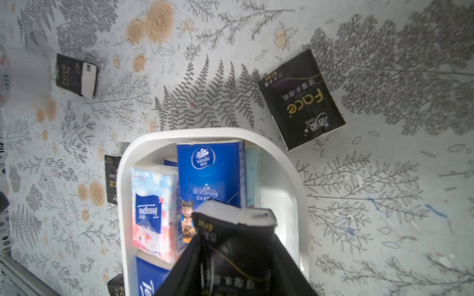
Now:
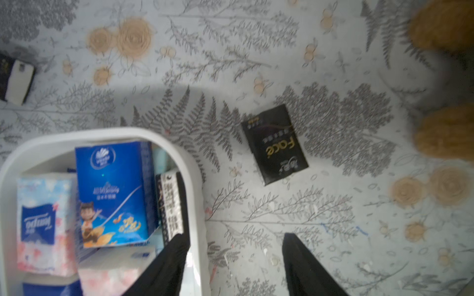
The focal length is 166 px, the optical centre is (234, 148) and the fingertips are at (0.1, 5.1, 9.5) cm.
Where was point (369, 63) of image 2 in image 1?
out of view
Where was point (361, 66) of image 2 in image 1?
out of view
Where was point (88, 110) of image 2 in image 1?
[132, 95]
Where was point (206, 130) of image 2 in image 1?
[226, 98]
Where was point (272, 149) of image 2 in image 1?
[295, 106]
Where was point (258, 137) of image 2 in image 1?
[277, 95]
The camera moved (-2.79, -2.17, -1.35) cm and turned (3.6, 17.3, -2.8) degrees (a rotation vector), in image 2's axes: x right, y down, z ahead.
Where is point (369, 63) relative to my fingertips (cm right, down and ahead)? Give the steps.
Match in image 1: out of view, so can't triangulate
Depth ≈ 17.1 cm
Right of the camera ≈ 14.0 cm
Down from the camera ≈ -8.2 cm
Offset = (right, down, depth) - fingertips = (14.0, -8.2, 17.1) - (0.1, 5.1, 9.5) = (13.9, -13.3, 7.6) cm
Would the fingertips close on that exact spot? no
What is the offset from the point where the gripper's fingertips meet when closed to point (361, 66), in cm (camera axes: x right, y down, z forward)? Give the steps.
Match in image 1: out of view, so can't triangulate
Depth ≈ 17.1 cm
Right of the camera ≈ 13.1 cm
Down from the camera ≈ -7.9 cm
Offset = (right, down, depth) - fingertips = (13.1, -7.9, 17.1) - (0.1, 5.1, 9.5) = (13.0, -13.0, 7.6) cm
Would the fingertips close on that exact spot? no
